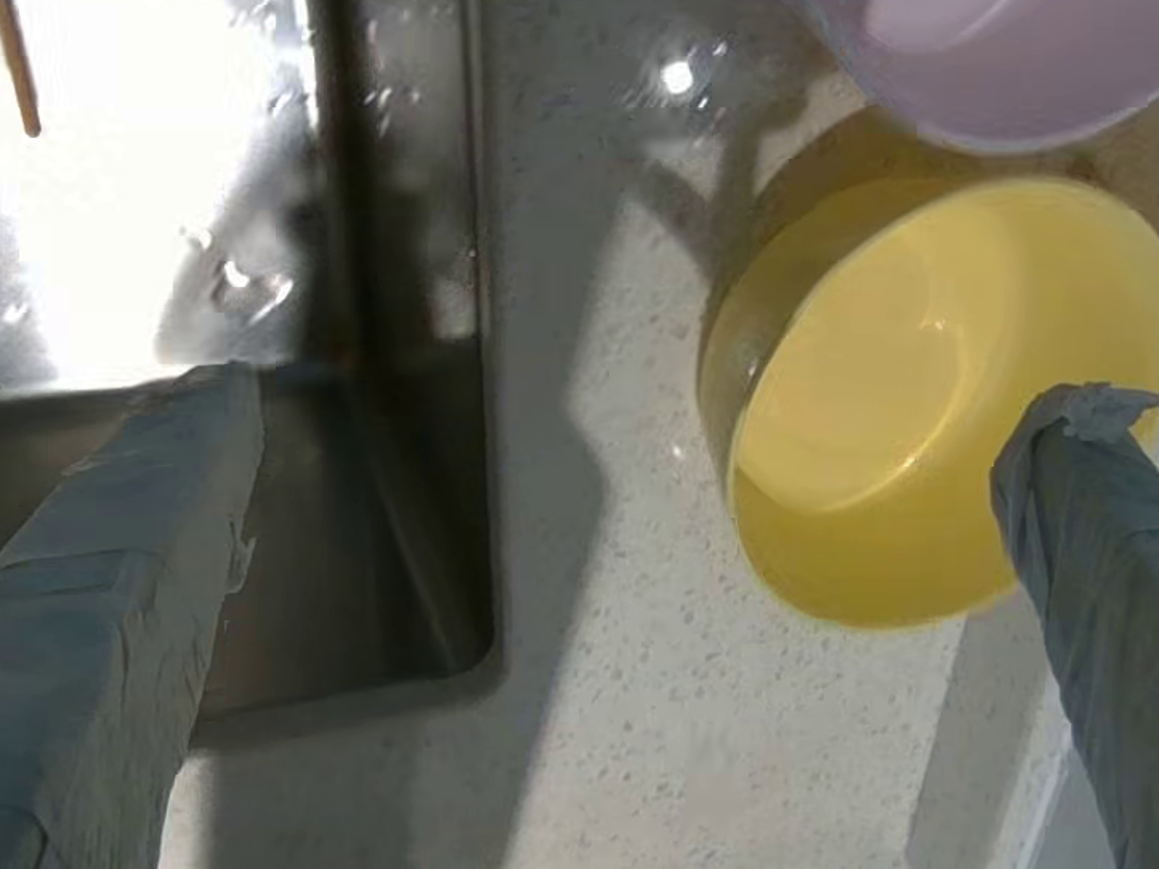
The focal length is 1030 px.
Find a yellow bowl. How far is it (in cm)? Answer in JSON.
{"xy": [892, 337], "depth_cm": 27.6}
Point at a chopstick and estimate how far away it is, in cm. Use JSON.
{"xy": [0, 0], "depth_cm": 37.2}
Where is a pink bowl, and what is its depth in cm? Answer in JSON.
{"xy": [1013, 16], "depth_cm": 23.1}
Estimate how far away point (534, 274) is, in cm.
24.8
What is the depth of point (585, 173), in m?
0.239
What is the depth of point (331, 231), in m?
0.433
